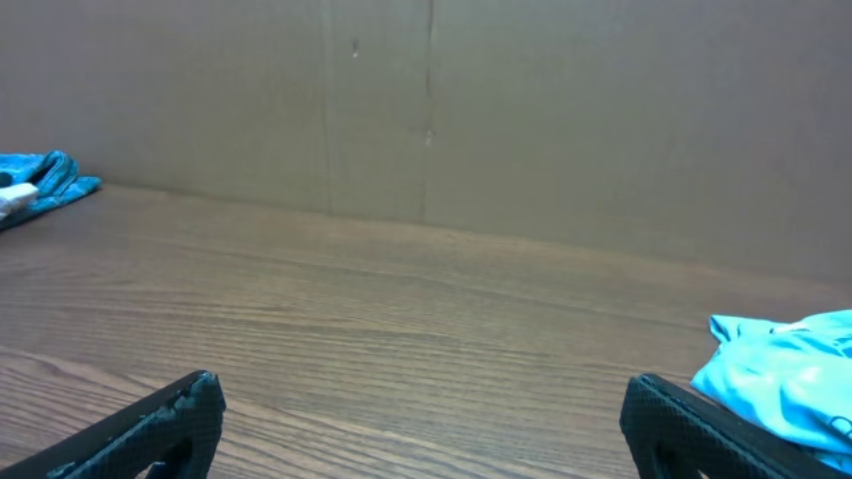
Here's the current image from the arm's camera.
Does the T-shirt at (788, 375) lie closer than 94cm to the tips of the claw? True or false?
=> True
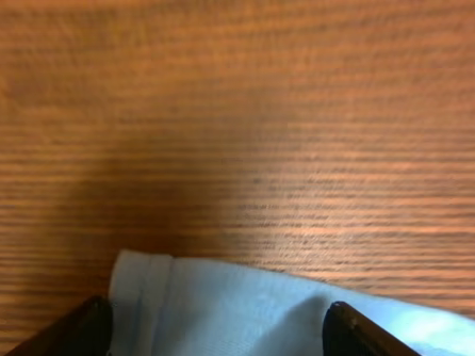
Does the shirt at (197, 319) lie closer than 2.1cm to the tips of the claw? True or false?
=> True
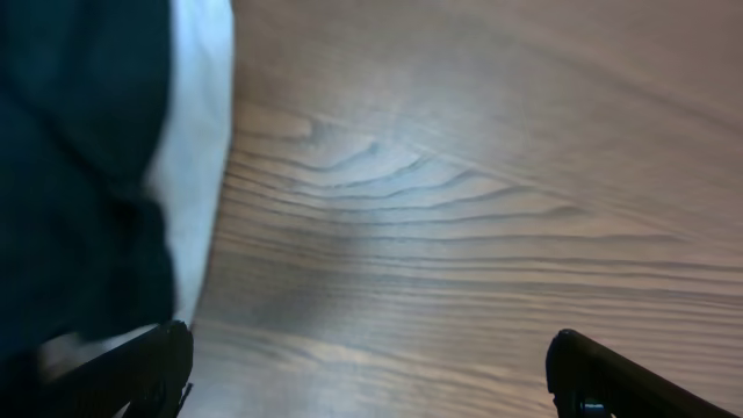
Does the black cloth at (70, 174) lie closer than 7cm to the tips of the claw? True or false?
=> False
